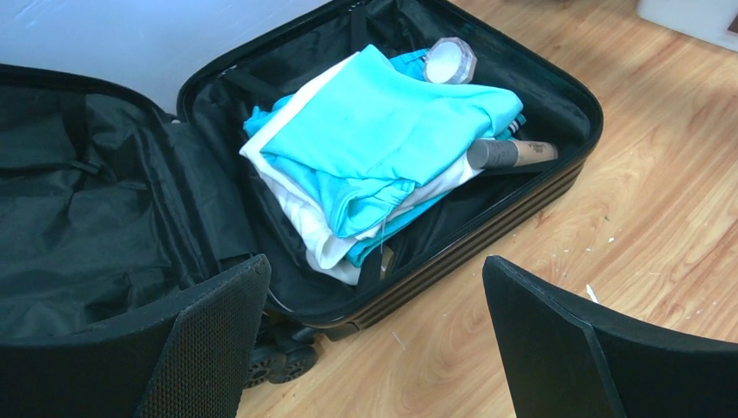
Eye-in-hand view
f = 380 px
Of the two, the round jar at (x=451, y=59) and the suitcase at (x=487, y=246), which one is farther back? Answer: the round jar
Depth of the tube at (x=514, y=154) from the viewer in cm? Answer: around 39.2 cm
72 cm: is point (x=693, y=161) farther than that from the camera? Reply YES or NO. Answer: NO
depth from camera for point (x=59, y=282)
In cm, please. Answer: around 33.1 cm
Ranking point (x=23, y=188) and point (x=349, y=213) by distance from the camera, which comes out farther? Answer: point (x=23, y=188)
Tell me the distance from the viewpoint to point (x=39, y=329). In cm, please. Answer: around 29.4 cm
From this vantage point, how far off is point (x=37, y=96) in cm? Answer: around 42.6 cm
distance camera point (x=83, y=212)
In cm, please. Answer: around 39.4 cm
